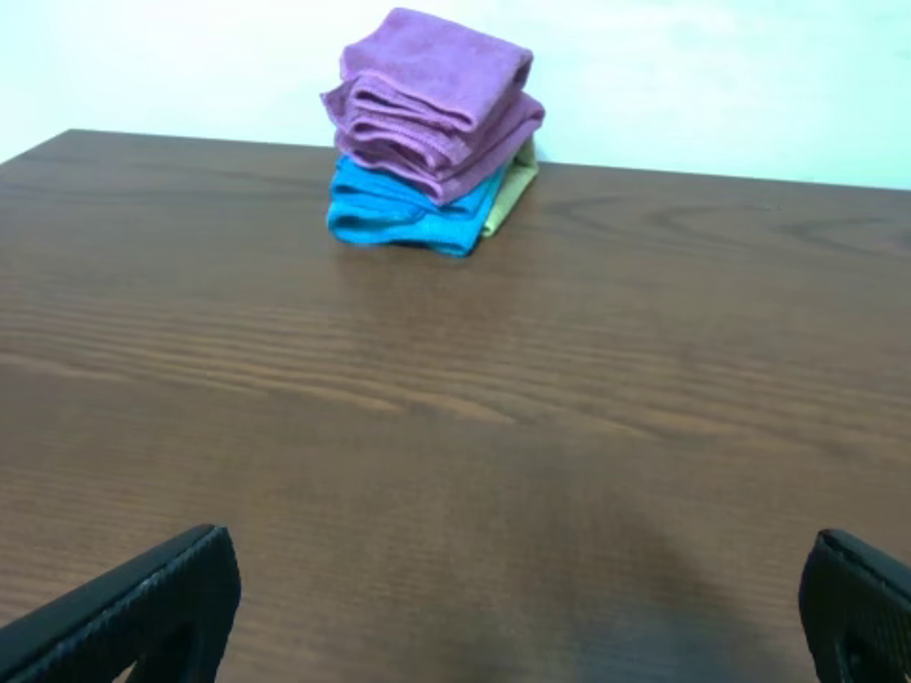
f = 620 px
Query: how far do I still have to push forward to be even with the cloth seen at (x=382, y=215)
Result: 14.8 inches
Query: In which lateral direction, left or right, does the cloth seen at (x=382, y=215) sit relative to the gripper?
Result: Left
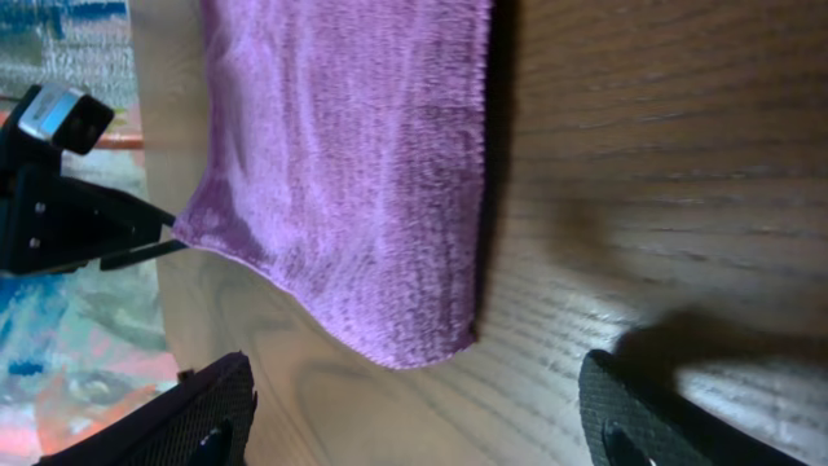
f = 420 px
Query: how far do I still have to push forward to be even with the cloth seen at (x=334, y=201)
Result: 4.1 inches
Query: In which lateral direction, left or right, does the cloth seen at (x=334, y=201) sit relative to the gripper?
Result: Left
